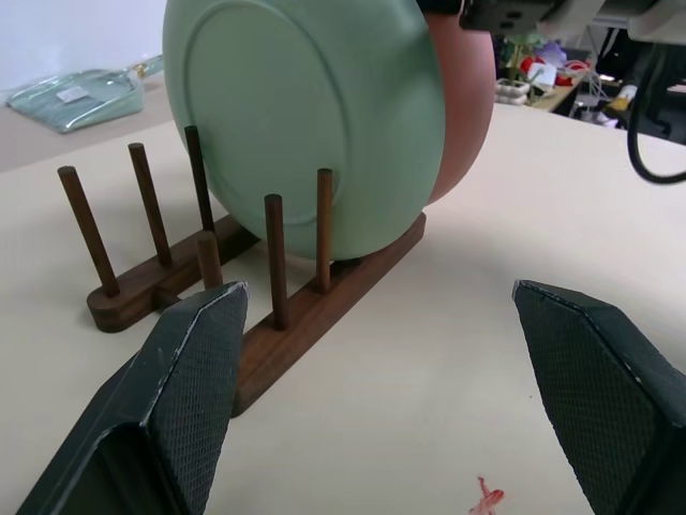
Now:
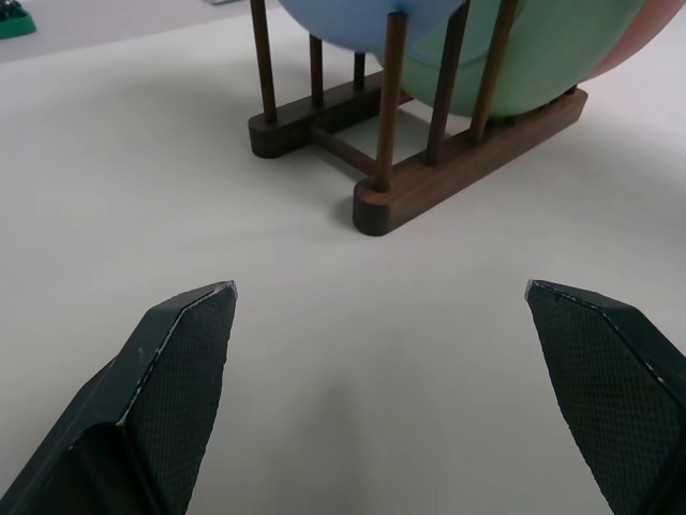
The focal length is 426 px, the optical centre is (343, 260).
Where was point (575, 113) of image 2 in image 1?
[417, 234]
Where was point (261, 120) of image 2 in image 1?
[100, 295]
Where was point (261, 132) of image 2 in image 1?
[104, 310]
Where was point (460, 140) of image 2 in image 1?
[308, 290]
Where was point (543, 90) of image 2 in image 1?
[376, 241]
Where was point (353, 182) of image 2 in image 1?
hidden
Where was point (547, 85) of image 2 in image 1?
[377, 237]
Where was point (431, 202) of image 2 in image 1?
[286, 365]
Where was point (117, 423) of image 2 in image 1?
on the gripper
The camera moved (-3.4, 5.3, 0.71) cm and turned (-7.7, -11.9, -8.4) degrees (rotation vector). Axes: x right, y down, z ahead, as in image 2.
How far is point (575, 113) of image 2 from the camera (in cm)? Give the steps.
In image 1: (417, 234)
Lens distortion: small
With the camera's turn undone = (417, 234) rotated by (7.7, 11.9, 8.4) degrees = (523, 191)
Shift in y = 191 - 113 = 78 px
Pixels from centre = 191 - 260 = -69 px
Depth = (focal length · move down - pixels from centre · move ahead) / shift = (426 · 5.3 - (-69) · 0.71) / 78 = (2257.8 - (-48.99)) / 78 = 2306.79 / 78 = 29.6 cm
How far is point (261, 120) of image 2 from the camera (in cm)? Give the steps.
In image 1: (100, 295)
Lens distortion: small
With the camera's turn undone = (100, 295) rotated by (7.7, 11.9, 8.4) degrees = (207, 210)
Shift in y = 210 - 120 = 90 px
Pixels from centre = 210 - 260 = -50 px
Depth = (focal length · move down - pixels from centre · move ahead) / shift = (426 · 5.3 - (-50) · 0.71) / 90 = (2257.8 - (-35.5)) / 90 = 2293.3 / 90 = 25.5 cm
